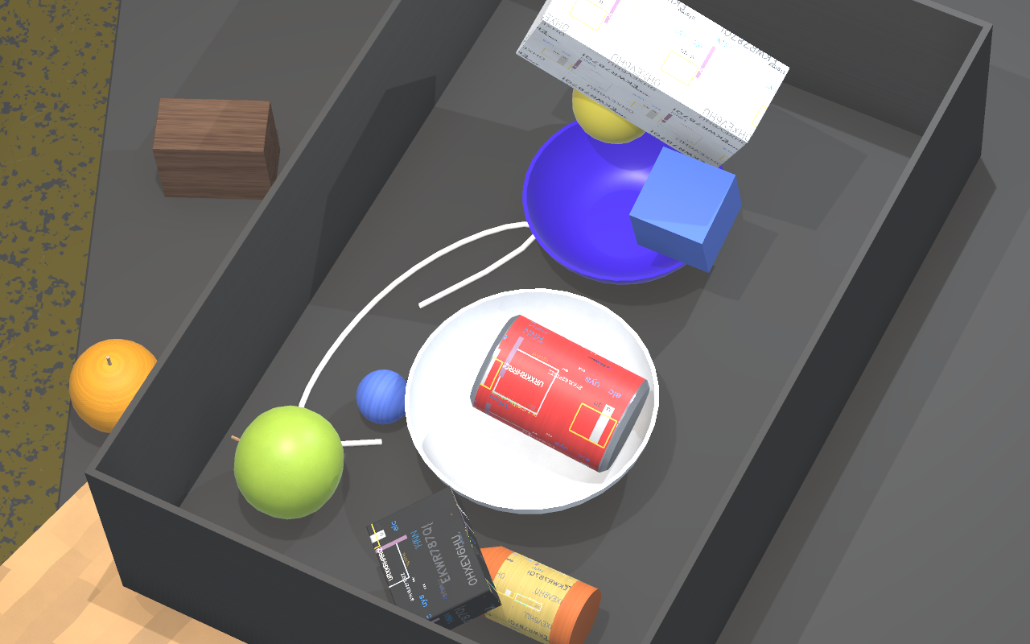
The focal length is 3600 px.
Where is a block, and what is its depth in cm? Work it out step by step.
Pixel: (216, 148)
Edges: (153, 147), (279, 150)
Size in the image = sqrt((279 - 153)**2 + (150 - 147)**2) = 126 px
Actual size ~ 9.9 cm
Distance from the camera = focal length * actual size / size in the image = 3600 * 9.9 / 126 = 282.9 cm
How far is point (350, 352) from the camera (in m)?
2.66
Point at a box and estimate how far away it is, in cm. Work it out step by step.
Pixel: (434, 561)
Edges: (387, 582), (478, 546)
Size in the image = sqrt((478 - 387)**2 + (582 - 546)**2) = 98 px
Actual size ~ 6.9 cm
Distance from the camera = focal length * actual size / size in the image = 3600 * 6.9 / 98 = 253.5 cm
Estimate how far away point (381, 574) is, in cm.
256.1
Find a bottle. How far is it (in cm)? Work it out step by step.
Pixel: (540, 599)
Edges: (493, 581), (591, 625)
Size in the image = sqrt((591 - 493)**2 + (625 - 581)**2) = 107 px
Actual size ~ 7.6 cm
Distance from the camera = focal length * actual size / size in the image = 3600 * 7.6 / 107 = 255.7 cm
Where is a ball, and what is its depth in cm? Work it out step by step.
Pixel: (382, 397)
Edges: (379, 423), (382, 370)
Size in the image = sqrt((382 - 379)**2 + (423 - 370)**2) = 53 px
Actual size ~ 3.9 cm
Distance from the camera = focal length * actual size / size in the image = 3600 * 3.9 / 53 = 264.9 cm
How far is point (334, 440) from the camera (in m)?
2.55
